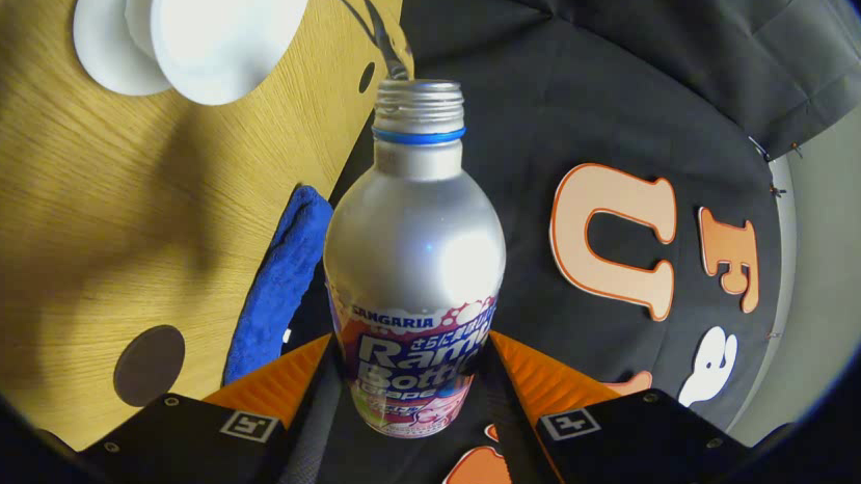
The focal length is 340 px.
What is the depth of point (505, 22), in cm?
57.0
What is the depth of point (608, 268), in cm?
50.1
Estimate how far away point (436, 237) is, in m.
0.091
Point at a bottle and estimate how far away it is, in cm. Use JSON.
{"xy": [415, 240], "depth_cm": 9.1}
